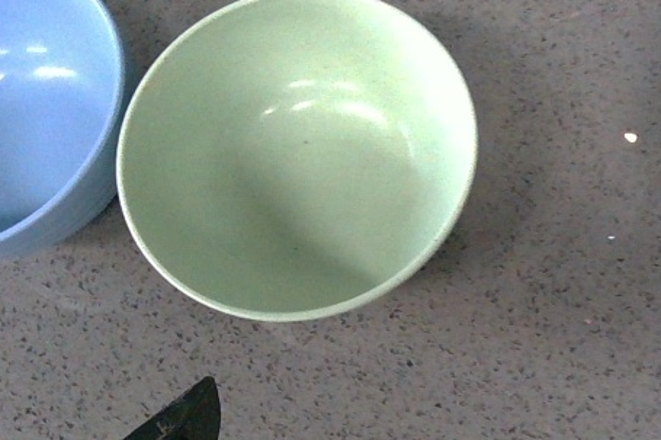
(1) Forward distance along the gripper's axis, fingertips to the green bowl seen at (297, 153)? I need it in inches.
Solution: 7
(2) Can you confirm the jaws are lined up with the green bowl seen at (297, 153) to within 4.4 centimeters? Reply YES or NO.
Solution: NO
